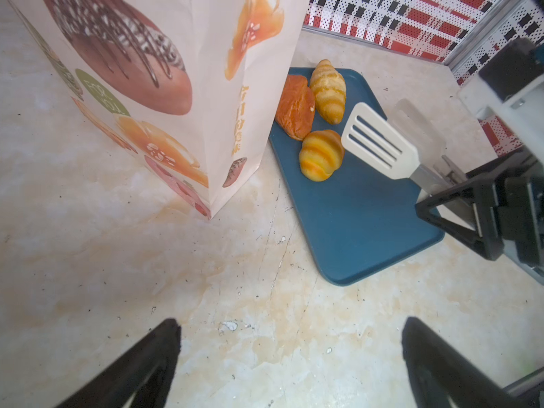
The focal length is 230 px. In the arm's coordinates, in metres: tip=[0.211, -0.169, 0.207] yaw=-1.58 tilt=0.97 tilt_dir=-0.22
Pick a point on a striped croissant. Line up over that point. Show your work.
Striped croissant: at (328, 92)
Where the gripper would land: (236, 330)
Offset right in the image ≈ 0.120 m
Offset up in the image ≈ 0.349 m
Image right, in the arm's axes = (cos(yaw), sin(yaw)) = (cos(-1.58), sin(-1.58)) = (-0.009, -1.000)
Image up, in the arm's axes = (-sin(yaw), cos(yaw)) = (1.000, -0.009)
Move = offset right · image right + offset up · image up = 0.120 · (-0.009, -1.000) + 0.349 · (1.000, -0.009) = (0.348, -0.123) m
Target = tip + move = (0.211, -0.169) + (0.348, -0.123) = (0.559, -0.292) m
Distance to move = √(0.348² + (-0.123)²) = 0.369 m
Lined up before the move (within 0.02 m)? 0.369 ≥ 0.02, so no
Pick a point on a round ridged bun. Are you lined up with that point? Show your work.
Round ridged bun: at (320, 155)
Where the gripper would land: (236, 330)
Offset right in the image ≈ 0.095 m
Offset up in the image ≈ 0.215 m
Image right, in the arm's axes = (cos(yaw), sin(yaw)) = (cos(-1.58), sin(-1.58)) = (-0.009, -1.000)
Image up, in the arm's axes = (-sin(yaw), cos(yaw)) = (1.000, -0.009)
Move = offset right · image right + offset up · image up = 0.095 · (-0.009, -1.000) + 0.215 · (1.000, -0.009) = (0.214, -0.097) m
Target = tip + move = (0.211, -0.169) + (0.214, -0.097) = (0.425, -0.266) m
Distance to move = √(0.214² + (-0.097)²) = 0.235 m
Lined up (within 0.02 m)? 0.235 ≥ 0.02, so no
